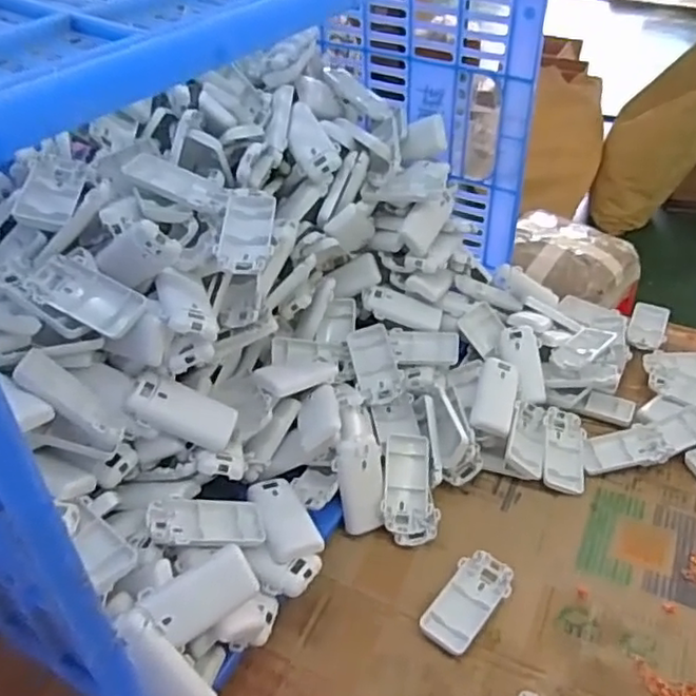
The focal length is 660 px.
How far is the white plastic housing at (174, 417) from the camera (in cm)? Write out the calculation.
Endpoints: (132, 391), (231, 436)
True size ~ 9.9 cm
Size in pixels = sqrt((231 - 132)**2 + (436 - 391)**2) = 109 px
Depth = focal length * true size / size in pixels = 660 * 9.9 / 109 = 59.9 cm
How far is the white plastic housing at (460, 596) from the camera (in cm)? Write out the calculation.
Endpoints: (497, 559), (438, 645)
True size ~ 9.7 cm
Size in pixels = sqrt((497 - 438)**2 + (645 - 559)**2) = 104 px
Depth = focal length * true size / size in pixels = 660 * 9.7 / 104 = 61.6 cm
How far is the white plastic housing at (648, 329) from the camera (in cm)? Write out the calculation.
Endpoints: (652, 304), (642, 350)
True size ~ 6.5 cm
Size in pixels = sqrt((652 - 642)**2 + (350 - 304)**2) = 47 px
Depth = focal length * true size / size in pixels = 660 * 6.5 / 47 = 91.3 cm
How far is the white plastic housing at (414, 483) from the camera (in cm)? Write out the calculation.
Endpoints: (399, 434), (416, 546)
True size ~ 11.4 cm
Size in pixels = sqrt((416 - 399)**2 + (546 - 434)**2) = 113 px
Depth = focal length * true size / size in pixels = 660 * 11.4 / 113 = 66.6 cm
